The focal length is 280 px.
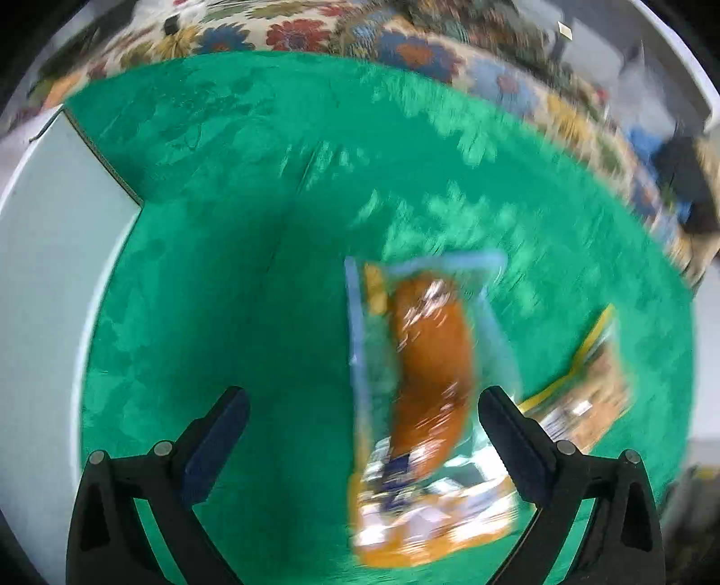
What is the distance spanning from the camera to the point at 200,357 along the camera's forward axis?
0.405 ft

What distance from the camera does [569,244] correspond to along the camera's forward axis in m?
0.177

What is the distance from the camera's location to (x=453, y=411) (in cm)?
12.4

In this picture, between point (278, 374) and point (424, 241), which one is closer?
point (278, 374)

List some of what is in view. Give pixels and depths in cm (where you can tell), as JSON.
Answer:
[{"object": "snack pack", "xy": [428, 405], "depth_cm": 12.5}, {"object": "green cloth", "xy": [234, 279], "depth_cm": 13.4}, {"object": "white box wall", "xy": [45, 269]}]

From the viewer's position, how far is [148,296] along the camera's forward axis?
0.124m

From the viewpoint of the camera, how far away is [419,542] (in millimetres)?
101

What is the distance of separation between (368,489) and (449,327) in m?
0.091

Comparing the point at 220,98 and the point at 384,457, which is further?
the point at 220,98

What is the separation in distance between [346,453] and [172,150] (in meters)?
0.230

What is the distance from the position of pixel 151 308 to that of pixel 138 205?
0.074 metres

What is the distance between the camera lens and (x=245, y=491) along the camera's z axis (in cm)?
11.3

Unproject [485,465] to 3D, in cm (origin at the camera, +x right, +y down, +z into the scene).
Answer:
(6.7, 8.6, 12.6)

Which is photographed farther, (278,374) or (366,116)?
(366,116)

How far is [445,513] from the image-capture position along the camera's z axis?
11.0cm

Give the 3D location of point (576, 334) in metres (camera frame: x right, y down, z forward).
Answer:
(0.157, 0.019, 0.161)

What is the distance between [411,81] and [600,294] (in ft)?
0.825

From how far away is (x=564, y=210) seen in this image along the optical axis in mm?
184
